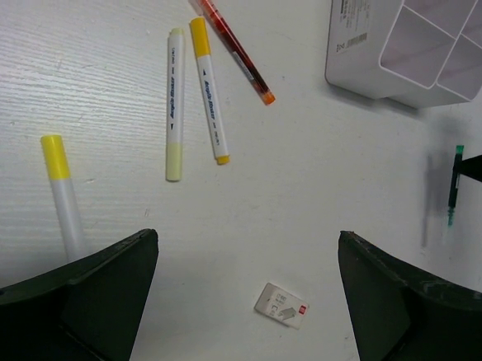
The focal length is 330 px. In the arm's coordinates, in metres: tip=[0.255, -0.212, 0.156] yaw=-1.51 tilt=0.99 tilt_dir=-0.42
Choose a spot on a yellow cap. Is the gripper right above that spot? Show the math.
Yellow cap: pixel (55, 157)
Going straight down, the gripper lands at: (151, 213)
Gap right in the picture ≈ -0.068 m
Gap up in the picture ≈ 0.042 m
Picture right, in the arm's axes = (cos(yaw), sin(yaw)) = (cos(-1.51), sin(-1.51)) = (0.061, -0.998)
Picture up, in the arm's axes = (-sin(yaw), cos(yaw)) = (0.998, 0.061)
Move = gap right × picture right + gap up × picture up = -0.068 × (0.061, -0.998) + 0.042 × (0.998, 0.061) = (0.038, 0.070) m
New position = tip + move = (0.255, -0.212) + (0.038, 0.070) = (0.293, -0.142) m
Distance to move = √(0.038² + 0.070²) = 0.080 m
Lined up (within 0.02 m)? 0.080 ≥ 0.02, so no
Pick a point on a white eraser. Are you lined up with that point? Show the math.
White eraser: pixel (283, 305)
Going straight down, the gripper lands at: (151, 213)
Gap right in the picture ≈ 0.127 m
Gap up in the picture ≈ -0.099 m
Picture right, in the arm's axes = (cos(yaw), sin(yaw)) = (cos(-1.51), sin(-1.51)) = (0.061, -0.998)
Picture up, in the arm's axes = (-sin(yaw), cos(yaw)) = (0.998, 0.061)
Move = gap right × picture right + gap up × picture up = 0.127 × (0.061, -0.998) + (-0.099) × (0.998, 0.061) = (-0.091, -0.133) m
New position = tip + move = (0.255, -0.212) + (-0.091, -0.133) = (0.164, -0.345) m
Distance to move = √((-0.091)² + (-0.133)²) = 0.161 m
Lined up (within 0.02 m)? 0.161 ≥ 0.02, so no
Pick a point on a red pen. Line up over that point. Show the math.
Red pen: pixel (236, 51)
Going straight down, the gripper lands at: (151, 213)
Gap right in the picture ≈ 0.073 m
Gap up in the picture ≈ 0.144 m
Picture right, in the arm's axes = (cos(yaw), sin(yaw)) = (cos(-1.51), sin(-1.51)) = (0.061, -0.998)
Picture up, in the arm's axes = (-sin(yaw), cos(yaw)) = (0.998, 0.061)
Move = gap right × picture right + gap up × picture up = 0.073 × (0.061, -0.998) + 0.144 × (0.998, 0.061) = (0.148, -0.064) m
New position = tip + move = (0.255, -0.212) + (0.148, -0.064) = (0.403, -0.276) m
Distance to move = √(0.148² + (-0.064)²) = 0.161 m
Lined up before the move (within 0.02 m)? 0.161 ≥ 0.02, so no
